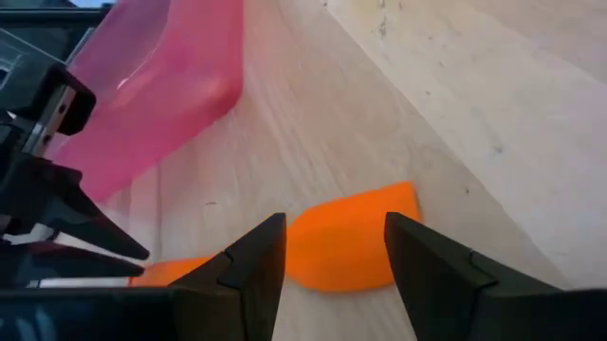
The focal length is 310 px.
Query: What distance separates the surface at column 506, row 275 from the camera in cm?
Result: ~6.2 cm
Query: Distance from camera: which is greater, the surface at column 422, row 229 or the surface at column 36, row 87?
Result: the surface at column 36, row 87
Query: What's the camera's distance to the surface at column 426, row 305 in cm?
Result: ~7.7 cm
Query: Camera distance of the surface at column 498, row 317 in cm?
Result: ~5.3 cm
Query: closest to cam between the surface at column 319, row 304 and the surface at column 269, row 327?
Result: the surface at column 269, row 327
